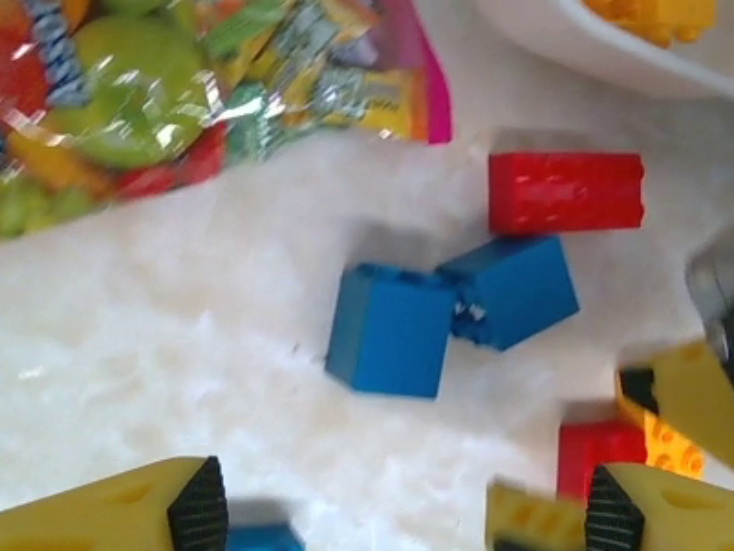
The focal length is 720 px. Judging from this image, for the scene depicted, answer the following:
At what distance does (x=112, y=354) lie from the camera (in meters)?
0.243

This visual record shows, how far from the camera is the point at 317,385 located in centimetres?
27.0

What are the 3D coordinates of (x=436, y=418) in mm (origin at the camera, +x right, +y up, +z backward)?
(28, -57, -289)

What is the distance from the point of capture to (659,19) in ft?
0.893

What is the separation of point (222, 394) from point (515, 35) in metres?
0.174

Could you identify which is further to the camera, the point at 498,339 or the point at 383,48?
the point at 498,339

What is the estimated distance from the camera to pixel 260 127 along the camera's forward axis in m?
0.228

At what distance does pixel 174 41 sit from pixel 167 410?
124 mm

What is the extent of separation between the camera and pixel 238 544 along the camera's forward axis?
0.815 ft

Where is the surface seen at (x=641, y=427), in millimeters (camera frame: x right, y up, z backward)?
(119, -66, -309)

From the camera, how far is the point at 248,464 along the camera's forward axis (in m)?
0.263

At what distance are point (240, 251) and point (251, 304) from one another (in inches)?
0.76

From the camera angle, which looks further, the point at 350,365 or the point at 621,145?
the point at 621,145

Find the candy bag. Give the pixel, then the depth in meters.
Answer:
(103, 8), 0.186 meters

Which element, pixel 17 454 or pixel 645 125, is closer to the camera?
pixel 17 454

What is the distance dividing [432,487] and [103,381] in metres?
0.133

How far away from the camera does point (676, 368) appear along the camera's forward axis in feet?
0.838

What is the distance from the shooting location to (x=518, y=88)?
0.290 metres
